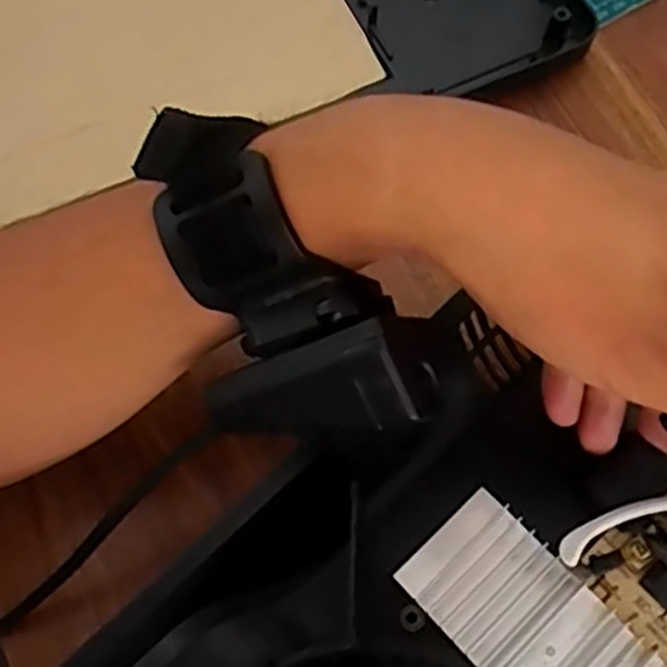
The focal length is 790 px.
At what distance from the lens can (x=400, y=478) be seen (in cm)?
29.6

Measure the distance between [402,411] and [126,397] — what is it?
9.8cm

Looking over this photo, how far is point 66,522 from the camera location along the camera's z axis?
0.324 metres

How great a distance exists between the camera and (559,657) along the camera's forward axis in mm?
257

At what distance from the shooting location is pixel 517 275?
187 millimetres

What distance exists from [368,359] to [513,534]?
10.3 cm

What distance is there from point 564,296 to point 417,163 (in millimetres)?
47

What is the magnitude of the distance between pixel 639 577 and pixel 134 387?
0.183 meters

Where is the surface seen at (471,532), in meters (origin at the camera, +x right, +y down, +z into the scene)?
(0.048, 0.070, 0.275)

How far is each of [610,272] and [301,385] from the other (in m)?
0.089

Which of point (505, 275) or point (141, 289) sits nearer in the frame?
point (505, 275)

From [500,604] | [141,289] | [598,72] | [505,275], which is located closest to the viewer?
[505,275]

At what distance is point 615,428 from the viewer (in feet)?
0.891

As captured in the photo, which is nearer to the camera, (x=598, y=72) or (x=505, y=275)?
(x=505, y=275)

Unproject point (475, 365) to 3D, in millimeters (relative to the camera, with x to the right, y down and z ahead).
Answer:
(54, 13, 300)

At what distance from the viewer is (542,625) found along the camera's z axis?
26.1 centimetres

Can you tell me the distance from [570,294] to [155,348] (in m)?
0.124

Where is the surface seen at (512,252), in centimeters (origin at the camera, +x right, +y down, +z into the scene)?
(4.2, -1.9, 18.6)

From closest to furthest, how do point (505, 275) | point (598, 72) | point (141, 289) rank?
point (505, 275)
point (141, 289)
point (598, 72)

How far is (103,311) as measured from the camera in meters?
0.223

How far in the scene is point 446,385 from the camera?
293mm

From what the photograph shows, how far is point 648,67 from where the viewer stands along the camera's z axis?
0.365 m
